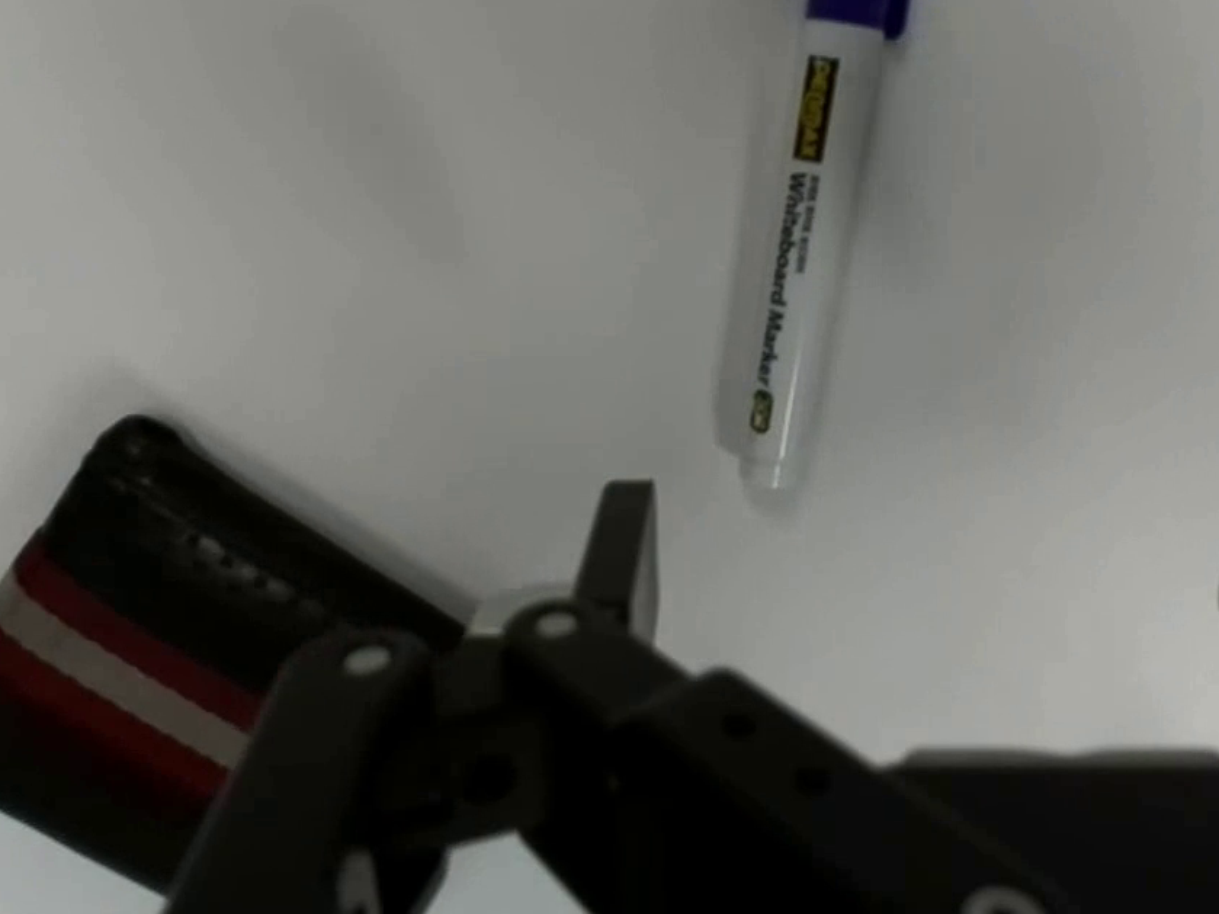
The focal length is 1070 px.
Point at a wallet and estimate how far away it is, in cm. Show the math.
Position in the image: (80, 720)
Endpoints: (64, 844), (293, 518)
Apparent span = sqrt((293 - 64)^2 + (844 - 518)^2) = 398 px
Physical span: about 8.7 cm
Depth = focal length * physical span / apparent span = 1070 * 8.7 / 398 = 23.4 cm
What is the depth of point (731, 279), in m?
0.23
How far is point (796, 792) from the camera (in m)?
0.08
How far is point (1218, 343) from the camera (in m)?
0.23
